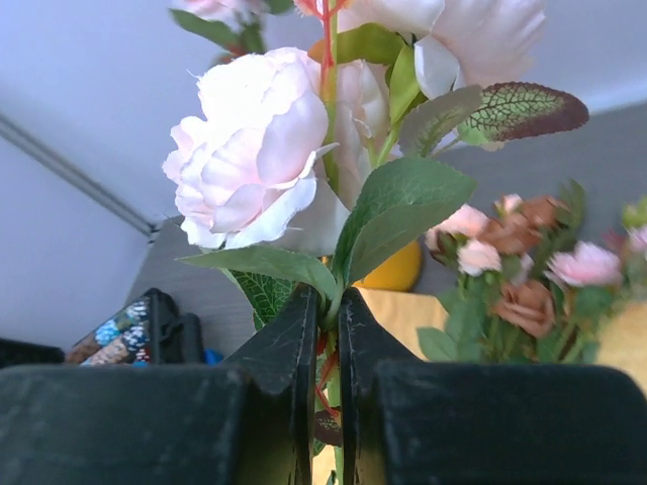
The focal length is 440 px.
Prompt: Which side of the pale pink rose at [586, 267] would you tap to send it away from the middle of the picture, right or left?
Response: Left.

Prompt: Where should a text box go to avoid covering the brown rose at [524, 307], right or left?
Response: Left.

